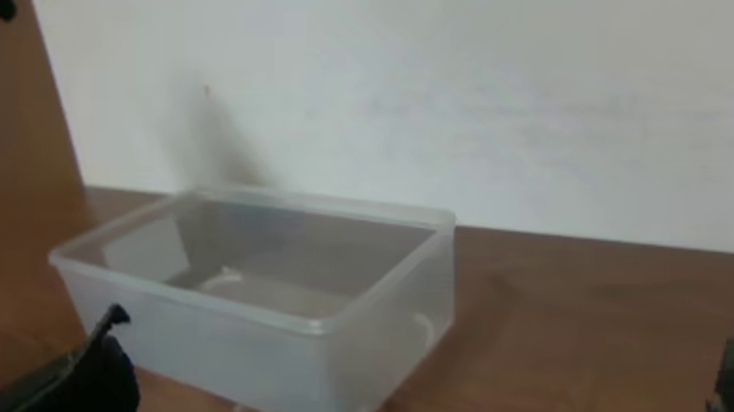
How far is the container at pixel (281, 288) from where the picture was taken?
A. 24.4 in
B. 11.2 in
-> A
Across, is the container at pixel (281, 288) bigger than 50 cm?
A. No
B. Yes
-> A
